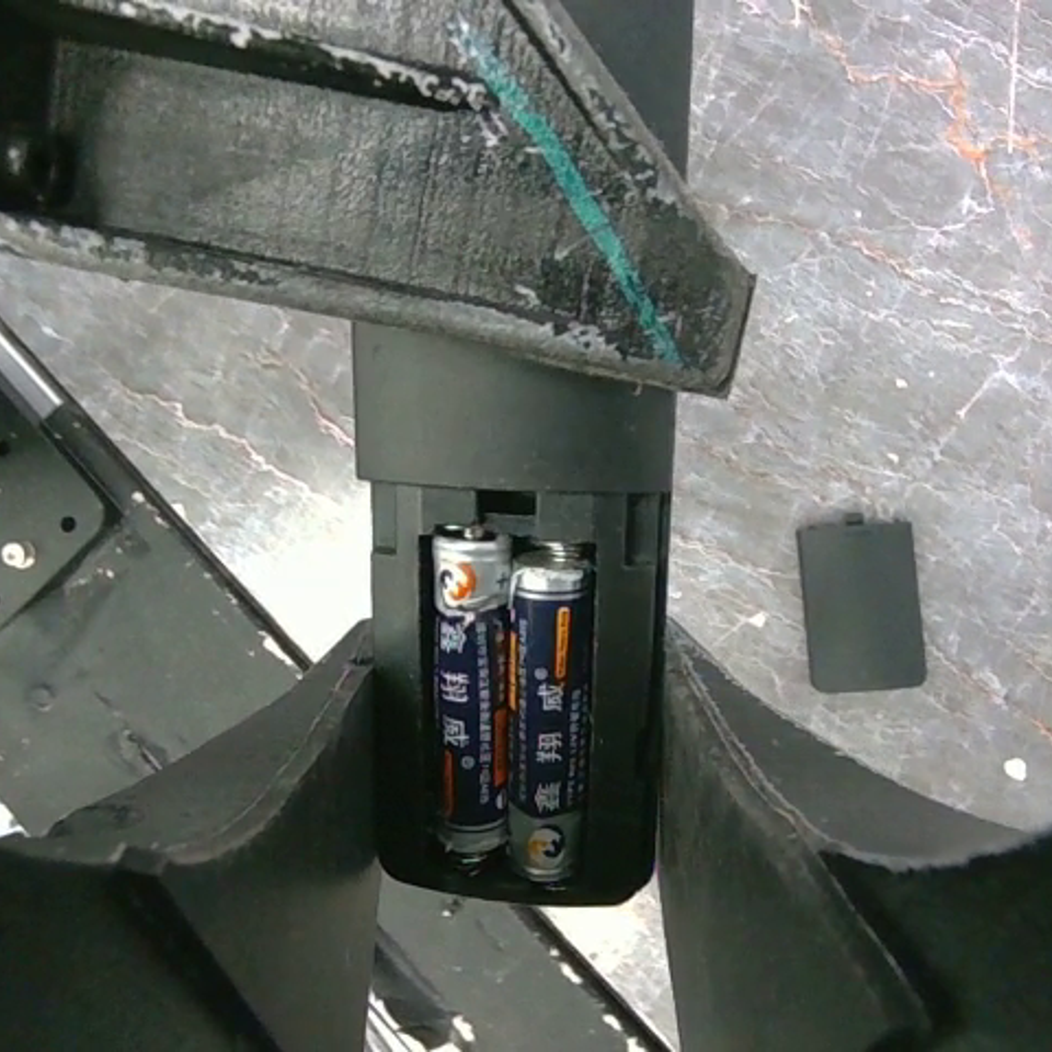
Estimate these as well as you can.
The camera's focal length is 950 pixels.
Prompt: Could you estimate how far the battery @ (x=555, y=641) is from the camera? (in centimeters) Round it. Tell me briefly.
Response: The distance between the lens and the battery @ (x=555, y=641) is 12cm.

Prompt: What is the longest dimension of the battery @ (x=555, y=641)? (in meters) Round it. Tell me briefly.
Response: The object referred to as the battery @ (x=555, y=641) is roughly 0.04m long.

